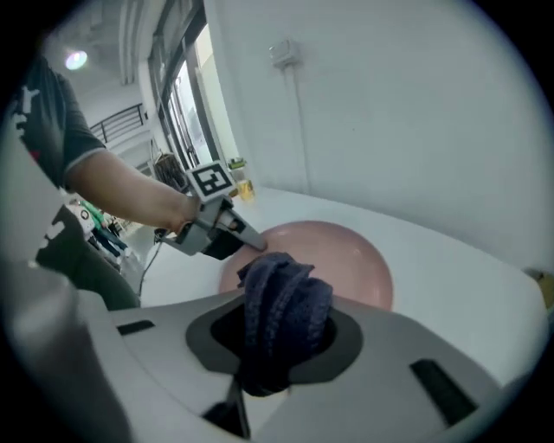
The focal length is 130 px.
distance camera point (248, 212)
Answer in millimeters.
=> 461 mm
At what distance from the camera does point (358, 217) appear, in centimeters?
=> 31.7 cm
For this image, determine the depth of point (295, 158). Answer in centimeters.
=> 47.6 cm
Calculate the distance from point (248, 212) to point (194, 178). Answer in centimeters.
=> 29.0 cm
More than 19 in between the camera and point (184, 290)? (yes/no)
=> no
